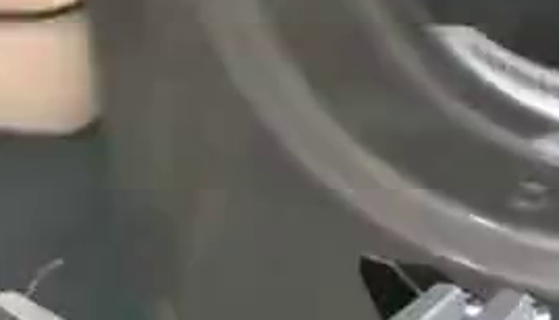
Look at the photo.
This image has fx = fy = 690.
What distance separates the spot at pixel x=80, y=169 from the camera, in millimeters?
973

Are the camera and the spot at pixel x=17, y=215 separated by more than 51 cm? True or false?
true

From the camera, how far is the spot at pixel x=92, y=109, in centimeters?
97.4

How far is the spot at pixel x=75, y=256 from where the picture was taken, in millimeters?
836

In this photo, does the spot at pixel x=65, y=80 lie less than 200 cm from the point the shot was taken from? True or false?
true

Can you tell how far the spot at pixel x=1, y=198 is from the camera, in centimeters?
92.3

